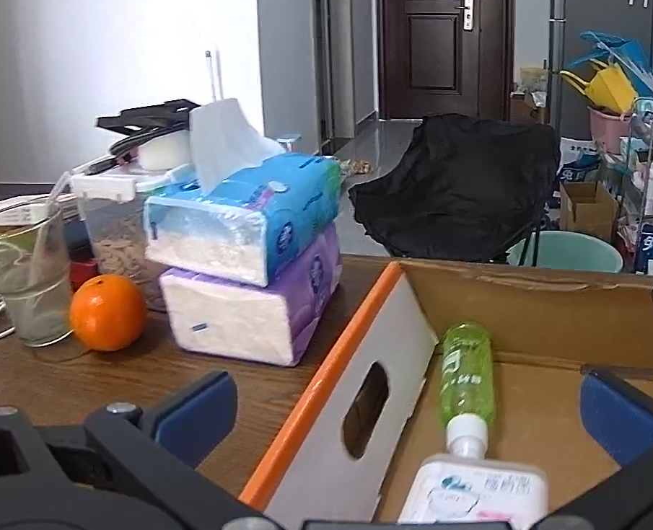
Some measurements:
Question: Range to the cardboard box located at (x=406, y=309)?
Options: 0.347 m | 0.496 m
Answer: 0.347 m

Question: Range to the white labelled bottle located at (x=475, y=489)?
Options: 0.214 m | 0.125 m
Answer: 0.214 m

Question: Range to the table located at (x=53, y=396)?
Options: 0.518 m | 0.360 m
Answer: 0.360 m

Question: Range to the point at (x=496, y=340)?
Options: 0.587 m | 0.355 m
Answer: 0.355 m

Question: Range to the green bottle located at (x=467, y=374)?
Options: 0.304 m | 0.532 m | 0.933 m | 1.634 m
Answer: 0.304 m

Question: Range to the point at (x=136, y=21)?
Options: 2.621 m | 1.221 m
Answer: 2.621 m

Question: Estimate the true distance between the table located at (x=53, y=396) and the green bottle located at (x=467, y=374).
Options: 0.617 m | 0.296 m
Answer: 0.296 m

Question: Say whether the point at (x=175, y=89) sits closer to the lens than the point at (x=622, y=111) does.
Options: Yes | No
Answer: No

